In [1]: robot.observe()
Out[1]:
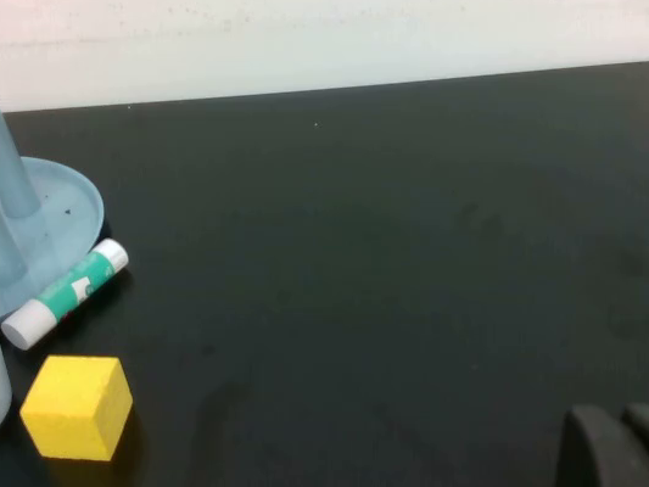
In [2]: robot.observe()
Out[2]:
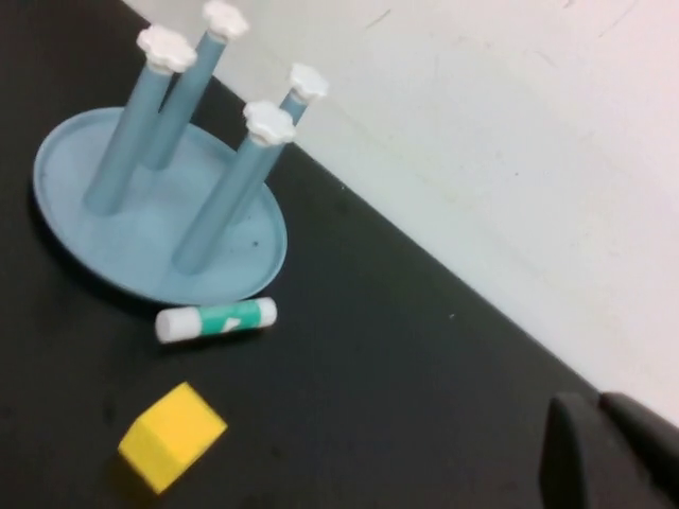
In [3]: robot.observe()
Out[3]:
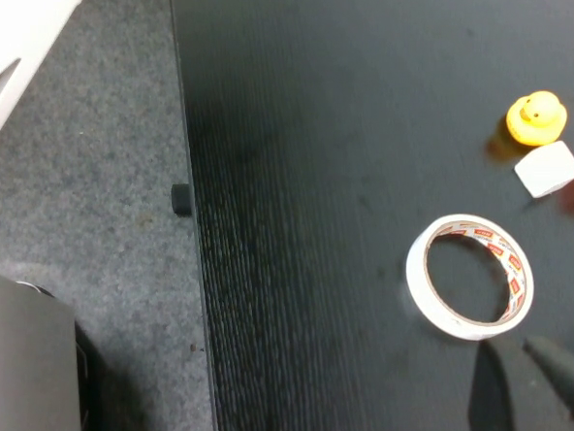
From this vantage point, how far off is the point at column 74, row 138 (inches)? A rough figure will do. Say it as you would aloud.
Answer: forty-five inches
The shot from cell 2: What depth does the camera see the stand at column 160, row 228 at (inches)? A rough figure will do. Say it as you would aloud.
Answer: fifteen inches
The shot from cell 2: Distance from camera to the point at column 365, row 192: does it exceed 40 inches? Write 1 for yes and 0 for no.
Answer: 0
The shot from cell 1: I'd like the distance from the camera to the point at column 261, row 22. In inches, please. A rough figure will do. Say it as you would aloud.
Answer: nineteen inches
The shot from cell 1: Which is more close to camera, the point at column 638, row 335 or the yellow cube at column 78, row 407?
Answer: the yellow cube at column 78, row 407
